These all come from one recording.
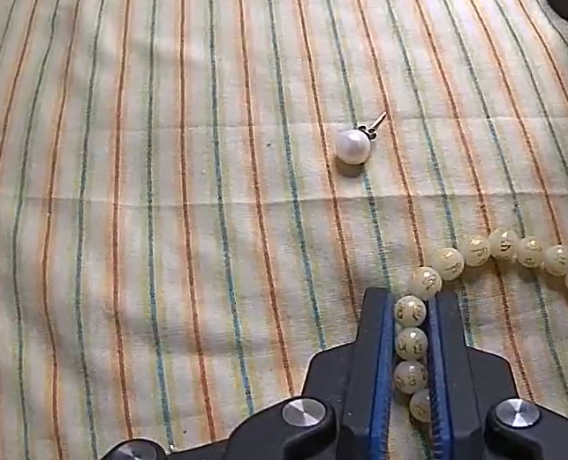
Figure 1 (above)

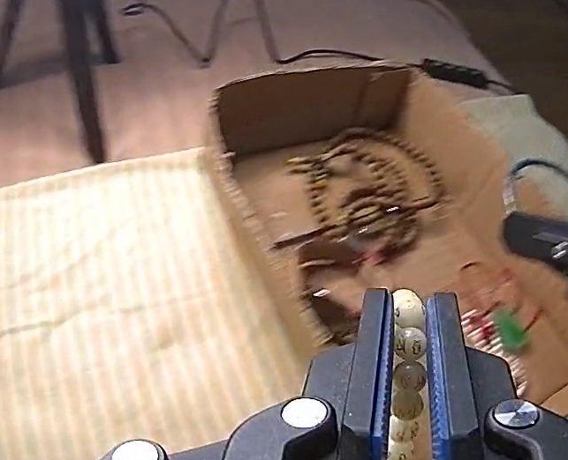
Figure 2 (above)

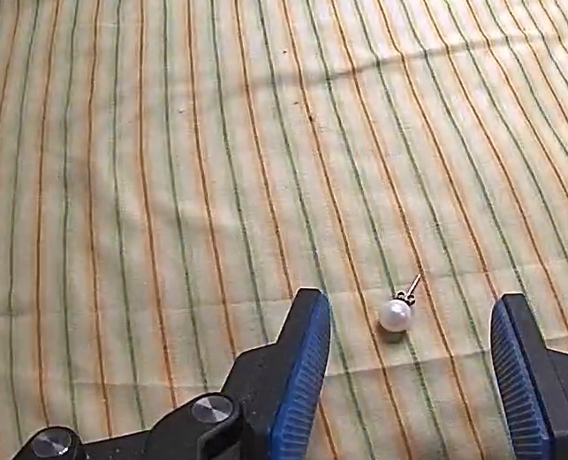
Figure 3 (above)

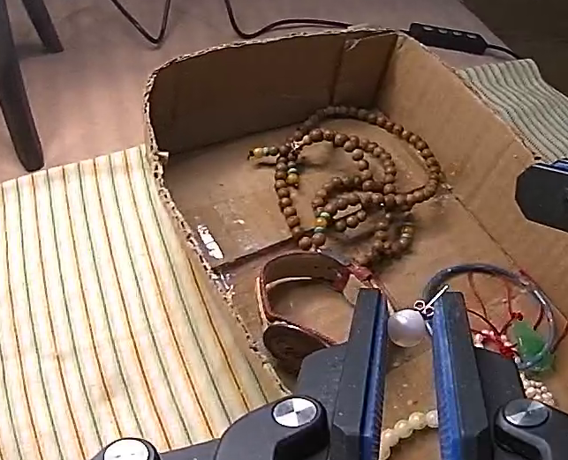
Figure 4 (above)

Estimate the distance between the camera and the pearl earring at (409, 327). 12 centimeters
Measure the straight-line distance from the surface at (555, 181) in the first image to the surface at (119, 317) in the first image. 12 centimeters
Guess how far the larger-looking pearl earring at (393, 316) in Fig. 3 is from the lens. 14 centimeters
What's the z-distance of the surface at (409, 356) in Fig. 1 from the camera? 12 centimeters
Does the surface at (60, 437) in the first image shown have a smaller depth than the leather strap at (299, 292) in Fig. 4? yep
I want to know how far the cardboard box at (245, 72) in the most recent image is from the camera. 28 centimeters
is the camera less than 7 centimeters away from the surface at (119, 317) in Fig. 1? nope
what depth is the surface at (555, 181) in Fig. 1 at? 13 centimeters
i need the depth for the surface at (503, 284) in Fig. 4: 27 centimeters
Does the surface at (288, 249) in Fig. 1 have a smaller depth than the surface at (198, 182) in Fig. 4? yep
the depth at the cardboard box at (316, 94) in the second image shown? 36 centimeters
